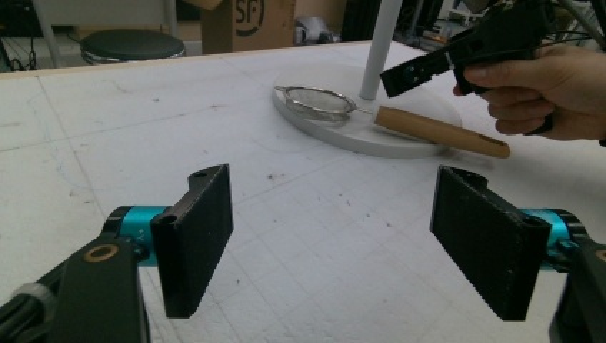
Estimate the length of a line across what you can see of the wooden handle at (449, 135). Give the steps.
Actual size ≈ 12.3 cm
Opposite edges: (377, 115), (509, 152)
Apparent size = sqrt((509 - 377)^2 + (152 - 115)^2) = 137 px
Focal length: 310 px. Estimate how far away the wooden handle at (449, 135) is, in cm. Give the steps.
Depth = focal length * actual size / apparent size = 310 * 12.3 / 137 = 27.8 cm
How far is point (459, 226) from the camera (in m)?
0.091
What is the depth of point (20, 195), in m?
0.183
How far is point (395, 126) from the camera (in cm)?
27.9
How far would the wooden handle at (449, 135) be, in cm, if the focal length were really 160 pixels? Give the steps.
Depth = focal length * actual size / apparent size = 160 * 12.3 / 137 = 14.4 cm
